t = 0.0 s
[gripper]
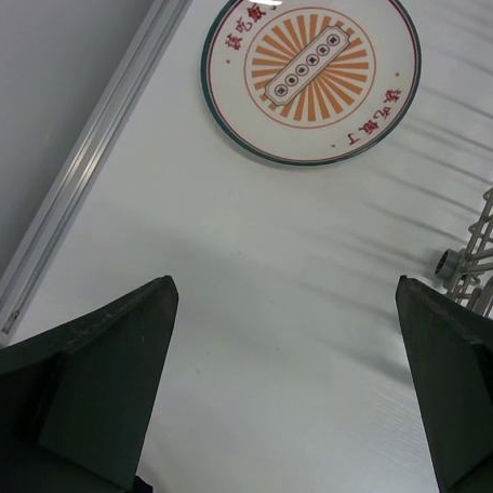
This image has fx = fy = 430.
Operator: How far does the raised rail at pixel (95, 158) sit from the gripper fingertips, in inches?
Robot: 14.0 in
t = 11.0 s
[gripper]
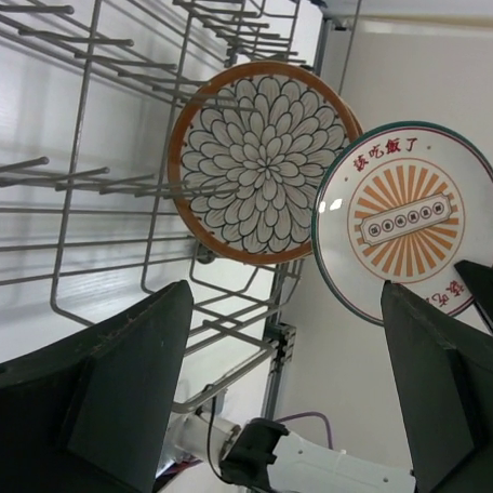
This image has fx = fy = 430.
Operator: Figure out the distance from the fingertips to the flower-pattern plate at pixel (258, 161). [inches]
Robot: 12.9 in
